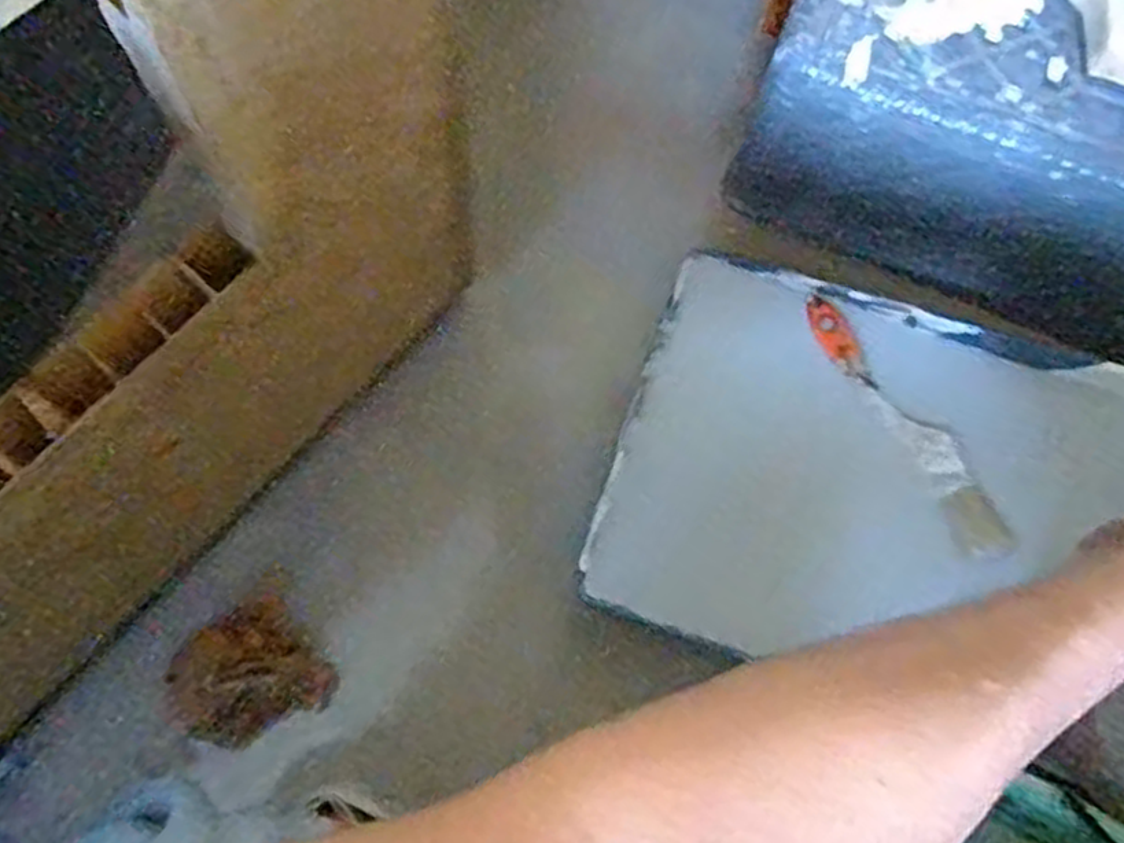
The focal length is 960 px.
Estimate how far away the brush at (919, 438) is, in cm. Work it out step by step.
Opposite edges: (819, 295), (1001, 555)
Physical span across the line of sight ≈ 22.9 cm
Span in the image = √((1001 - 819)² + (555 - 295)²) = 317 px
Depth = focal length · physical span / span in the image = 960 · 22.9 / 317 = 69.4 cm
